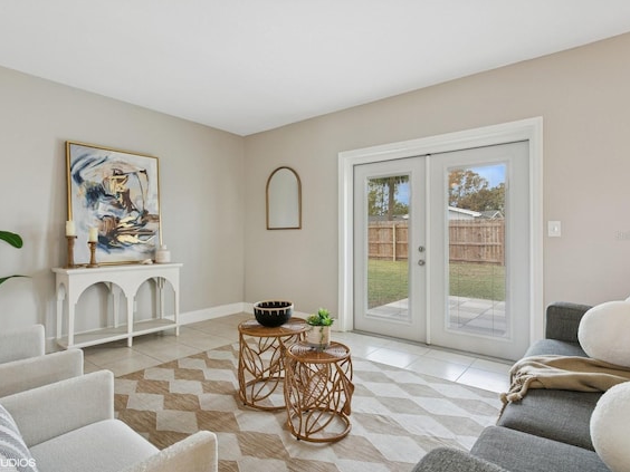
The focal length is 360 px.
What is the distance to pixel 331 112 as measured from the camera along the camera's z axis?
4079 millimetres

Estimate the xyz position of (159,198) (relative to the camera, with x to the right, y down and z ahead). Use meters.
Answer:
(-1.75, -0.43, 3.95)

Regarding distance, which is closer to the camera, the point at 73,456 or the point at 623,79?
the point at 73,456

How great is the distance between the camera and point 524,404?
1416 millimetres

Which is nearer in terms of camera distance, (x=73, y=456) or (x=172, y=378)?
(x=73, y=456)

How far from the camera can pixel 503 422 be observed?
1335 mm

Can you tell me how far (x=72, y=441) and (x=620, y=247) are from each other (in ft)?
10.9

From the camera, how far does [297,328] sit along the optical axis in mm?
2297

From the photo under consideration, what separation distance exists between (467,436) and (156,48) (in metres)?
3.28

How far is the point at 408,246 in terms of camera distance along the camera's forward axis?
12.1 feet

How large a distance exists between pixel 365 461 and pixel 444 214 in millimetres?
2363

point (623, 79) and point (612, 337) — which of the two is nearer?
point (612, 337)

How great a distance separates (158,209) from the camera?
3.90 metres

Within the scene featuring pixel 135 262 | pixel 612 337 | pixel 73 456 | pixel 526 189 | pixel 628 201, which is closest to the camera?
pixel 73 456

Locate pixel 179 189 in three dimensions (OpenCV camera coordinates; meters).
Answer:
(-1.62, -0.56, 4.20)

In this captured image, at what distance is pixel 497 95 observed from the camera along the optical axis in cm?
306

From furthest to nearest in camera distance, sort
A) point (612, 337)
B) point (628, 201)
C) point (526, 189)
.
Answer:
point (526, 189)
point (628, 201)
point (612, 337)

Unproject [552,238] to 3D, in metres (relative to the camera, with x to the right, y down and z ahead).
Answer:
(1.83, 0.02, 2.83)

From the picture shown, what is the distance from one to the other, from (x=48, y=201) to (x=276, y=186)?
8.01 ft

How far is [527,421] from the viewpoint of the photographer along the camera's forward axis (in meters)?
1.29

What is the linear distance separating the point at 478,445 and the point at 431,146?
284 centimetres

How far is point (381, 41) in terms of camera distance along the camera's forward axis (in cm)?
262

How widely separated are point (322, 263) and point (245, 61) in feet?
7.50
